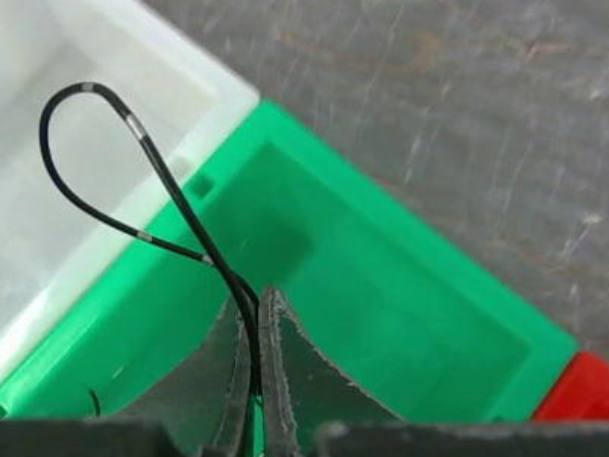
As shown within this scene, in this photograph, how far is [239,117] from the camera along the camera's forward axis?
0.206m

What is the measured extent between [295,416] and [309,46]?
248 mm

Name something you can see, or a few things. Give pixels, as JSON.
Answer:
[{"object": "black cable", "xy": [175, 187]}, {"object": "green bin", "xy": [413, 301]}]

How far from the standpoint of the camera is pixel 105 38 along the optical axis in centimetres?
24.4

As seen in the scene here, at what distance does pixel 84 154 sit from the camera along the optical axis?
282mm

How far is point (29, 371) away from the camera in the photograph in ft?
0.604

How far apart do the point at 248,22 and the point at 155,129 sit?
69 millimetres

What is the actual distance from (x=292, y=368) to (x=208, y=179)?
115mm

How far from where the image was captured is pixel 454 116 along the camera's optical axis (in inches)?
11.69

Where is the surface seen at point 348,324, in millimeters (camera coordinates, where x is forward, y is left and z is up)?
(265, -17, -38)

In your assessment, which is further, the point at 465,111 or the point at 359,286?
the point at 465,111

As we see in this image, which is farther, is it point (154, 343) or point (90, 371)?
point (154, 343)

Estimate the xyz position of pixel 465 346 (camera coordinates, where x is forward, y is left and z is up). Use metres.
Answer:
(0.240, -0.057, -0.043)

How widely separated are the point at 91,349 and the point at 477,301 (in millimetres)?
118

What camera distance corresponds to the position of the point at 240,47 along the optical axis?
0.301 m

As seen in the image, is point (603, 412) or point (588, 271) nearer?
point (603, 412)

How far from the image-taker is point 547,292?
279mm

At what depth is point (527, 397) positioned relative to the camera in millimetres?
190
